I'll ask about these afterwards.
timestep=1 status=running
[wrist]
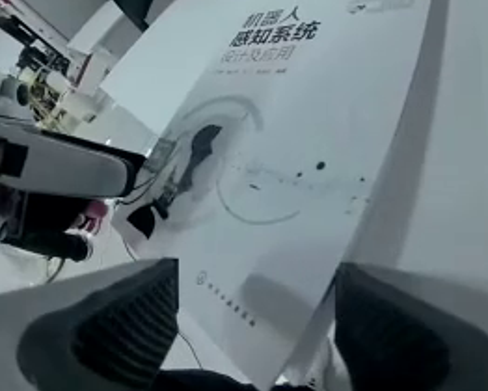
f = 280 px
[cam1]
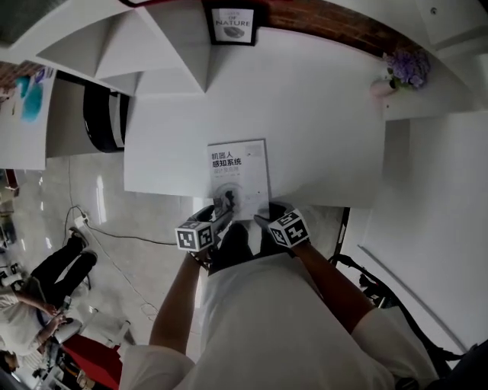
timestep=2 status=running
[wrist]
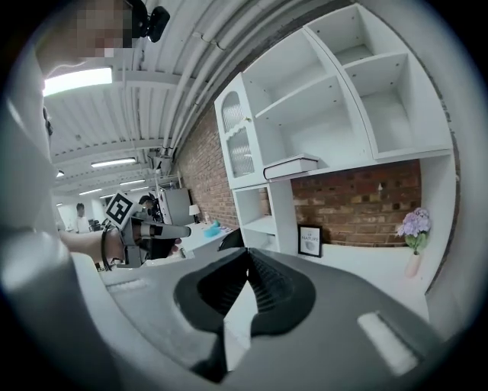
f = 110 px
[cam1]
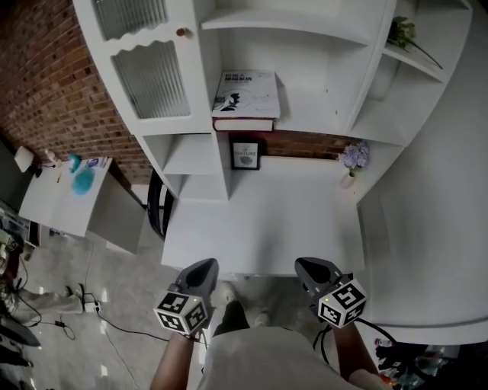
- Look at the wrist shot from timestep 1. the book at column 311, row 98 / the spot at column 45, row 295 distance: 15.8 cm
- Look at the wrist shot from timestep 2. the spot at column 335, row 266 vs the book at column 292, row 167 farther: The spot at column 335, row 266
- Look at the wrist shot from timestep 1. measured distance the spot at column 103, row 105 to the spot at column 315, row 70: 317.9 cm
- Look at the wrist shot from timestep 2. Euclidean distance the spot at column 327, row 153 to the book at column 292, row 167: 32.8 cm
